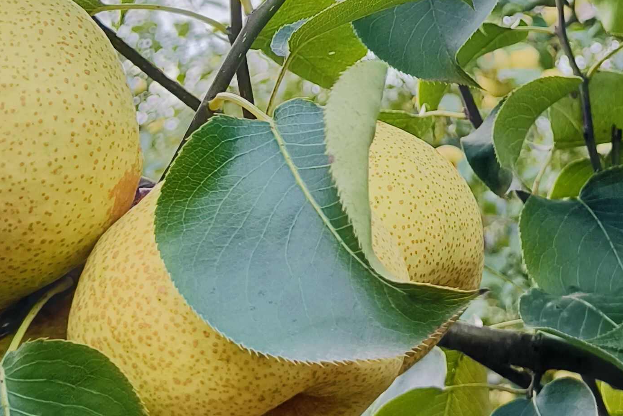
camera-to-yellow pear at <237, 381> distance: 13.6 inches
the point at <61, 197> camera depth: 14.1 inches
direct distance the point at <95, 192>–the yellow pear at <237, 381>: 2.1 inches
estimated depth of the point at <3, 236>: 13.8 inches
